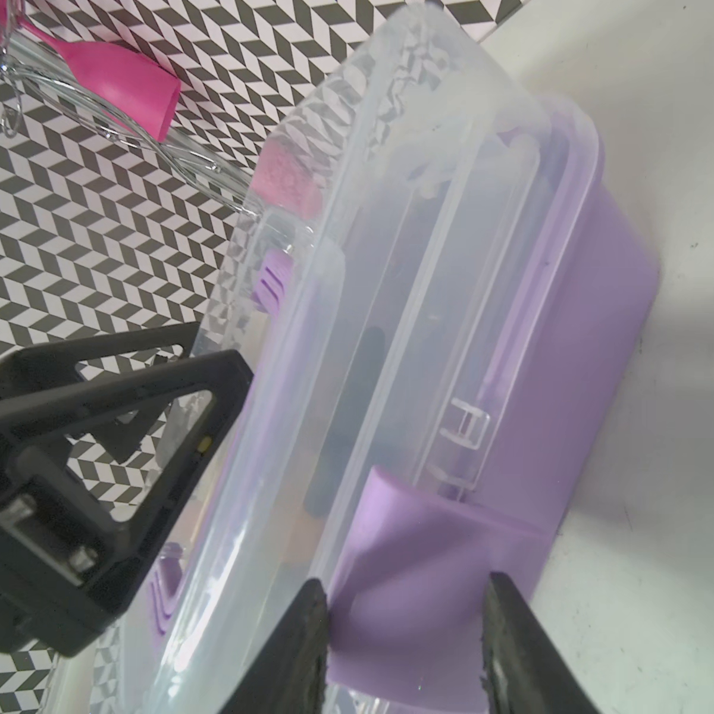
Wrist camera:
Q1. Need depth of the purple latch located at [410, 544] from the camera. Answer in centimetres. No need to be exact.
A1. About 9 cm from the camera.

